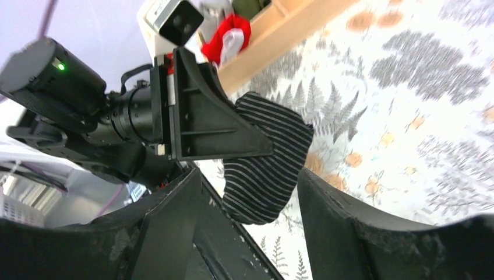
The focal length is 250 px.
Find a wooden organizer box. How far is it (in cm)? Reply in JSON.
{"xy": [290, 18], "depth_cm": 38.4}
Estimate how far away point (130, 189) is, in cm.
49.1
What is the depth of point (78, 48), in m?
0.535
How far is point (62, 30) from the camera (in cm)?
50.4
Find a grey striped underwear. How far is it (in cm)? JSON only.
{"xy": [260, 176], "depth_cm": 20.7}
